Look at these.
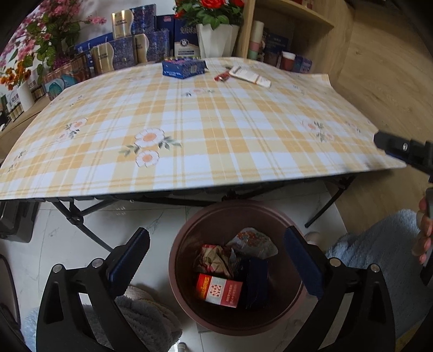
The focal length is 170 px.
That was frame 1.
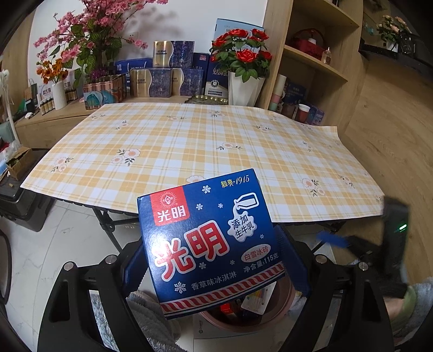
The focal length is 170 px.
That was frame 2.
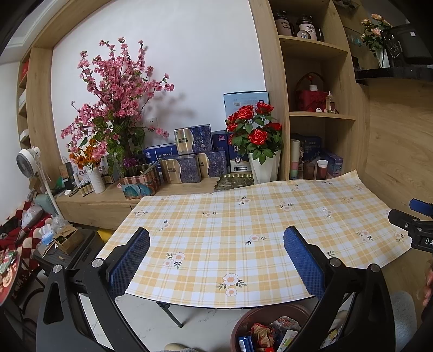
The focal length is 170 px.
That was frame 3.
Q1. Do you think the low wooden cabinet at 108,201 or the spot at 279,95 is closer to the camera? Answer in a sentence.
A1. The spot at 279,95 is in front.

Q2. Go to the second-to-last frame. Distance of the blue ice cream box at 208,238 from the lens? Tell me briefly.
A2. Somewhere near 9 centimeters.

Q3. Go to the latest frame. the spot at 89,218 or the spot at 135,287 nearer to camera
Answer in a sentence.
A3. The nearer one is the spot at 135,287.

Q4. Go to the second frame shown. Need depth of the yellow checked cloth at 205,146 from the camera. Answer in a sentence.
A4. It's roughly 41 centimeters from the lens.

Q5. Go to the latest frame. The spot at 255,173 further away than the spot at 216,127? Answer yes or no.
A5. no

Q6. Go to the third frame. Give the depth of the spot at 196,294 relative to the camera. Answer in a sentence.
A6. It's about 33 centimeters away.

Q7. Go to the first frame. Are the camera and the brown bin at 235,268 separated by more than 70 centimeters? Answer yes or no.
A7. no

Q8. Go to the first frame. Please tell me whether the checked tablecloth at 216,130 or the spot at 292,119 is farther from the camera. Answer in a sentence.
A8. The spot at 292,119 is more distant.

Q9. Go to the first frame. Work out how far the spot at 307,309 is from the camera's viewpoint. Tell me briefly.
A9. Close to 39 centimeters.

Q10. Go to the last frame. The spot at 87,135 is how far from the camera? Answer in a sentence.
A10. It's 83 centimeters away.

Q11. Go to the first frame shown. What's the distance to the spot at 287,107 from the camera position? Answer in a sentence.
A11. The camera is 29 centimeters from the spot at 287,107.

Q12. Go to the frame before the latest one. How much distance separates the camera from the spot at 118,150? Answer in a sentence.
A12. I'd say 35 centimeters.

